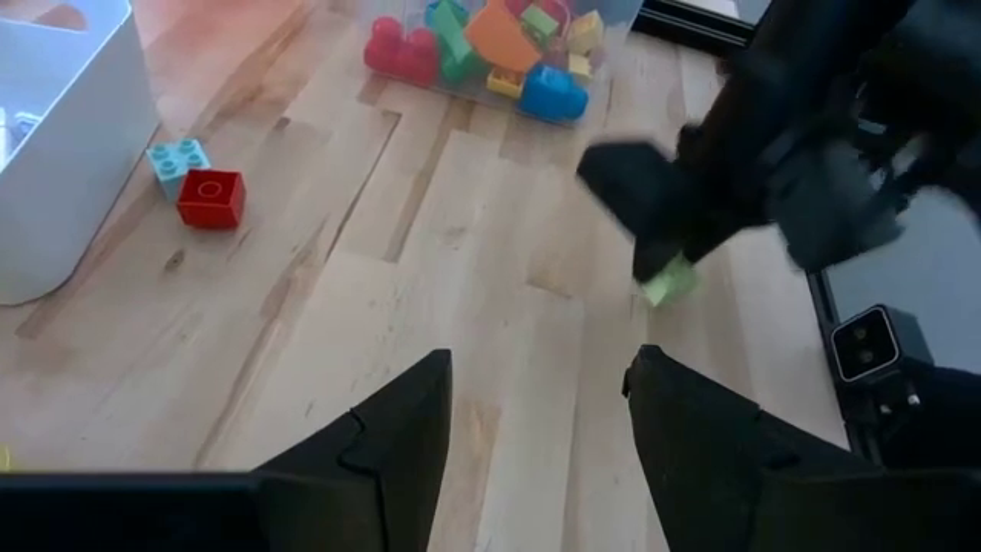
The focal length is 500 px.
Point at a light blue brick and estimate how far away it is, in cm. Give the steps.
Location: (178, 155)
Edges: (157, 177), (205, 153)
Size in the image = √((205 − 157)² + (177 − 153)²) = 54 px
Physical size ≈ 3.3 cm
Depth = focal length × physical size / size in the image = 500 × 3.3 / 54 = 30.6 cm
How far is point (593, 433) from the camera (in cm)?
29.3
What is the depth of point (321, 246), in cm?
33.1
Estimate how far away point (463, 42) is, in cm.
42.2
